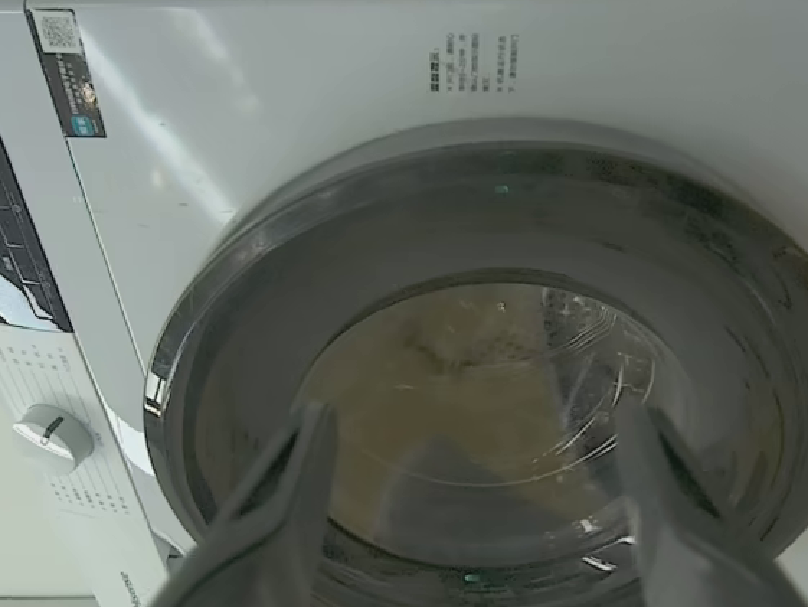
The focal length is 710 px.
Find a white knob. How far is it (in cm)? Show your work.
Position in the image: (52, 436)
Edge pixels: (28, 411), (80, 463)
Size in the image = √((80 - 28)² + (463 - 411)²) = 74 px
Real size ≈ 5.2 cm
Depth = focal length · real size / size in the image = 710 · 5.2 / 74 = 49.9 cm
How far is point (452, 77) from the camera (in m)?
0.37
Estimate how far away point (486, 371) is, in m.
0.52
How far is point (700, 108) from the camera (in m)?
0.39
